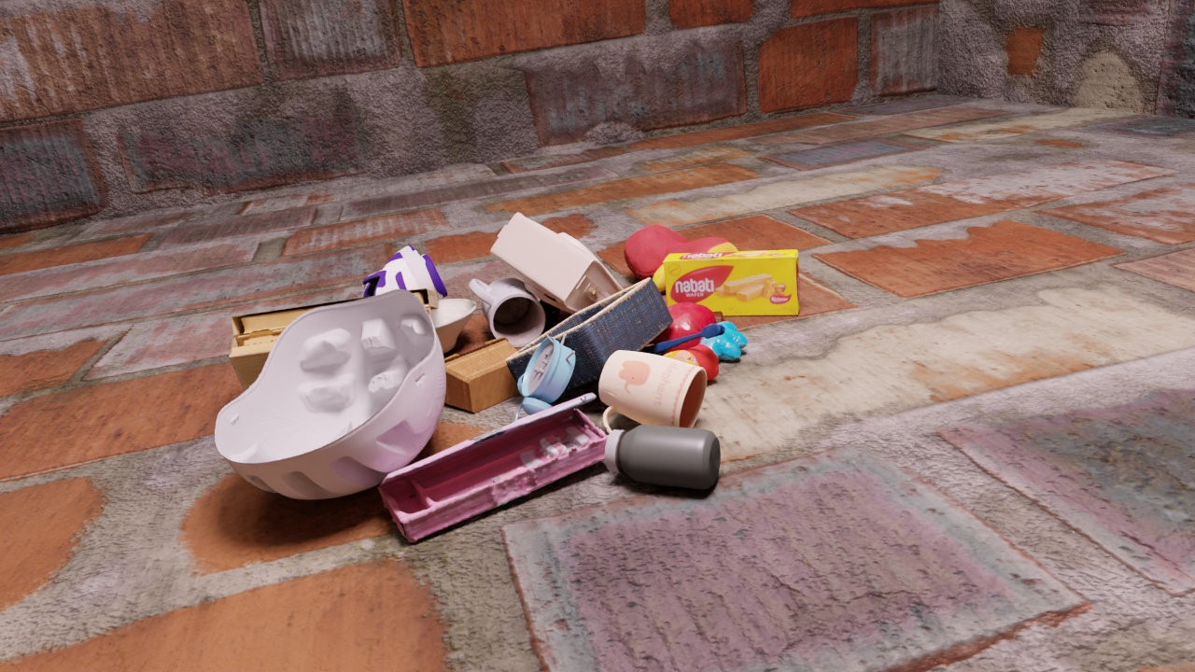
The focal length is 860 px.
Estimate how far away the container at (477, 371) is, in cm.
111.0
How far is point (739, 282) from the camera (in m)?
1.277
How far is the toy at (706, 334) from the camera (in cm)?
116.6
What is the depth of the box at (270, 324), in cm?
112.0
